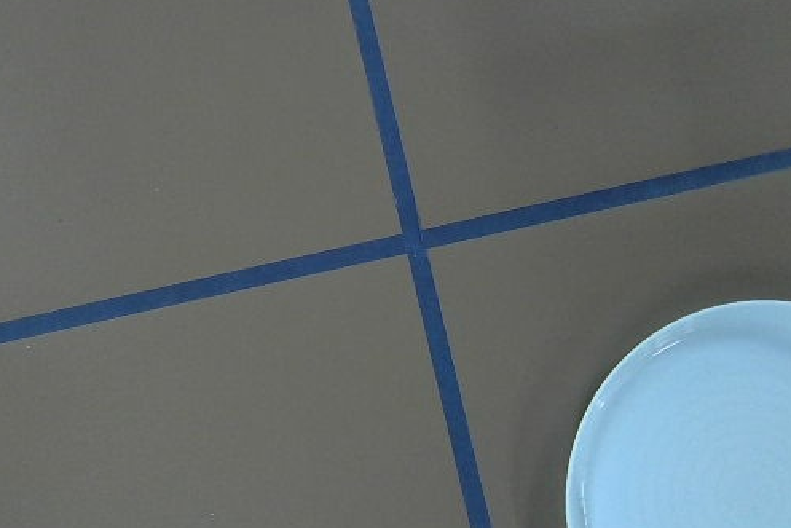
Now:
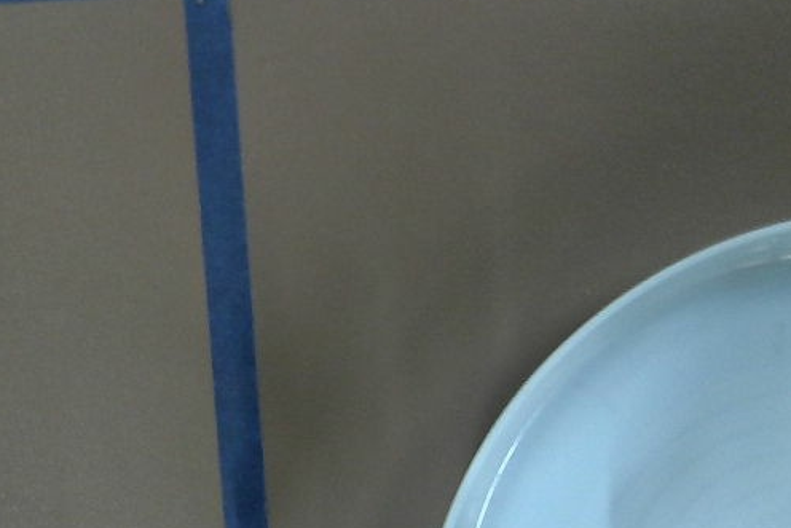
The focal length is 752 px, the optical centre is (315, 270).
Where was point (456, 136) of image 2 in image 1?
[538, 295]
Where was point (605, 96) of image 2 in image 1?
[604, 266]
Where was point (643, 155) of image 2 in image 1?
[628, 290]
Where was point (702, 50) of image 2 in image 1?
[645, 238]
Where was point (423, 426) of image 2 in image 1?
[548, 435]
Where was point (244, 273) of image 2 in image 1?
[450, 373]
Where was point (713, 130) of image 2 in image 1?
[659, 273]
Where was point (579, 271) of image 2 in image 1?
[609, 349]
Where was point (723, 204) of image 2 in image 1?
[672, 307]
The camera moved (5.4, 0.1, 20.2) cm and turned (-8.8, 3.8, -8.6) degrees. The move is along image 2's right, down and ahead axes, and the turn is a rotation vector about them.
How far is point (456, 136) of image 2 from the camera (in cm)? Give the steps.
Same point in image 1: (538, 295)
Lens distortion: small
Corrected for the turn = (538, 295) rotated by (8.8, -3.8, 8.6) degrees = (488, 209)
Shift in y = 209 - 136 = 73 px
Pixels from centre = 209 - 270 = -61 px
Depth = (focal length · move down - pixels from centre · move ahead) / shift = (752 · 0.1 - (-61) · 20.2) / 73 = (75.2 - (-1232.2)) / 73 = 1307.4 / 73 = 17.9 cm
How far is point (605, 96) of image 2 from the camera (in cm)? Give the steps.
Same point in image 1: (604, 266)
Lens distortion: small
Corrected for the turn = (604, 266) rotated by (8.8, -3.8, 8.6) degrees = (556, 191)
Shift in y = 191 - 96 = 95 px
Pixels from centre = 191 - 270 = -79 px
Depth = (focal length · move down - pixels from centre · move ahead) / shift = (752 · 0.1 - (-79) · 20.2) / 95 = (75.2 - (-1595.8)) / 95 = 1671 / 95 = 17.6 cm
